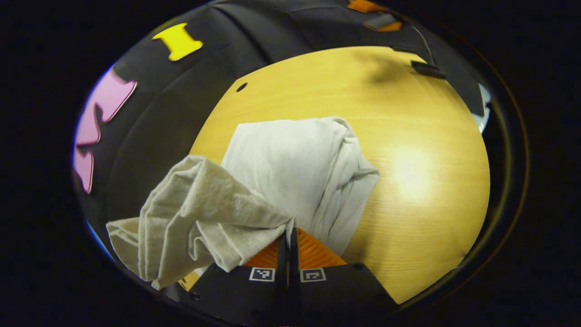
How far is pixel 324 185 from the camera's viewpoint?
4.82 inches

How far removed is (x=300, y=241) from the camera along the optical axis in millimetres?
96

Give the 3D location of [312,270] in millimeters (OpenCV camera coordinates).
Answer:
(12, 63, 56)

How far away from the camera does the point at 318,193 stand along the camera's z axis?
124mm

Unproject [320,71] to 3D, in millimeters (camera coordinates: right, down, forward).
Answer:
(69, -247, 267)

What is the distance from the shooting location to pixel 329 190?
12.0 centimetres

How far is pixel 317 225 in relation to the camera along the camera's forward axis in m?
0.121

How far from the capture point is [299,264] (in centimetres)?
6.6

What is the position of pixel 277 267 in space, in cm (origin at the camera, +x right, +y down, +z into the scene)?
(-0.8, 6.5, 6.2)

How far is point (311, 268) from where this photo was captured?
0.062 meters

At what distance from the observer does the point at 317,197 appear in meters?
0.124

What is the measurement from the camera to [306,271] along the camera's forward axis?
0.057 metres

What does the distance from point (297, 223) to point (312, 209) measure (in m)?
0.021
